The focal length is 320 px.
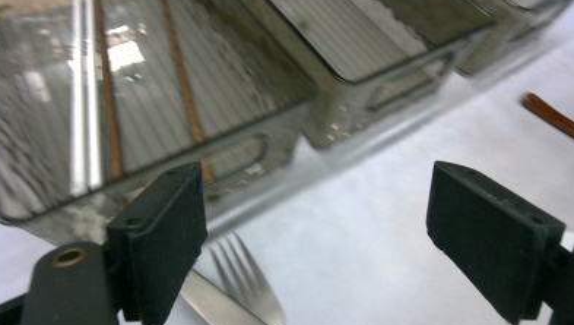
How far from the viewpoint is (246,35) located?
0.257 meters

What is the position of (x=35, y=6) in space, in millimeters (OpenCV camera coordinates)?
(-223, -138, 279)

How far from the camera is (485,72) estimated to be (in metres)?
0.320

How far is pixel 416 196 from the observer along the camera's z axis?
0.238 metres

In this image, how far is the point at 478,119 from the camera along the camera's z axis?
0.287m

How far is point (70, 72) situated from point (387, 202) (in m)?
0.265

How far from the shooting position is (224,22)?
28.5 cm

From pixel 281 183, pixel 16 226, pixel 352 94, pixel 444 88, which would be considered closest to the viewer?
pixel 16 226

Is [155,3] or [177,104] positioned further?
[155,3]

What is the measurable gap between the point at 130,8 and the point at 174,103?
0.123m

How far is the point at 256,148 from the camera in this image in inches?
7.29

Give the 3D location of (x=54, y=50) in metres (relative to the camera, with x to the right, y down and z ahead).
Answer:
(-0.190, -0.092, 0.257)

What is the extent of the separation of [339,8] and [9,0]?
1.006 feet

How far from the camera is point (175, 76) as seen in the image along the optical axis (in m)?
0.261

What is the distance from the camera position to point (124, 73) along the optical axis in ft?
0.837

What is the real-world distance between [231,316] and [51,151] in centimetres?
16.2

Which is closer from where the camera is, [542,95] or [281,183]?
[281,183]
